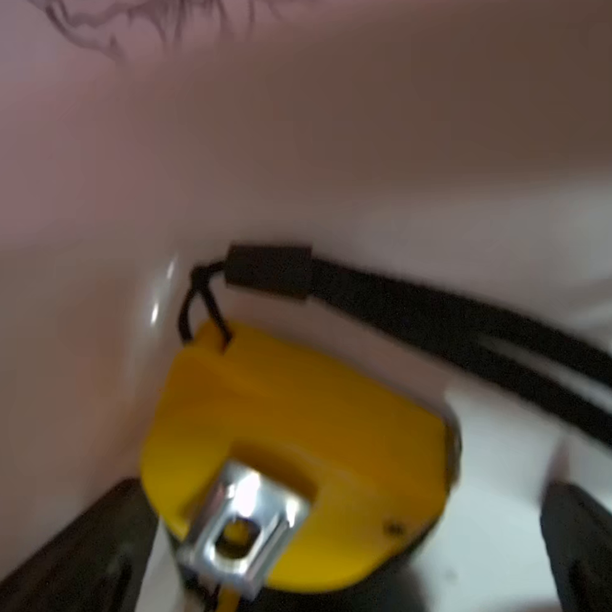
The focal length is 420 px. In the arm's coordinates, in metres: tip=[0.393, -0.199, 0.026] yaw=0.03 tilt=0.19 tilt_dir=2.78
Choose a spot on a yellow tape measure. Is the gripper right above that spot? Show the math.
Yellow tape measure: pixel (293, 447)
Where the gripper would land: (358, 502)
Gap right in the image ~ -0.008 m
Gap up in the image ~ 0.028 m
Image right, in the arm's axes = (cos(yaw), sin(yaw)) = (cos(0.03), sin(0.03)) = (1.000, 0.030)
Image up, in the arm's axes = (-sin(yaw), cos(yaw)) = (-0.030, 1.000)
Move = gap right * image right + gap up * image up = -0.008 * (1.000, 0.030) + 0.028 * (-0.030, 1.000) = (-0.009, 0.028) m
Goal = tip + move = (0.393, -0.199) + (-0.009, 0.028) = (0.384, -0.171) m
Length of the move = sqrt((-0.009)**2 + 0.028**2) = 0.029 m
Lined up (within 0.02 m)? 0.029 >= 0.02, so no
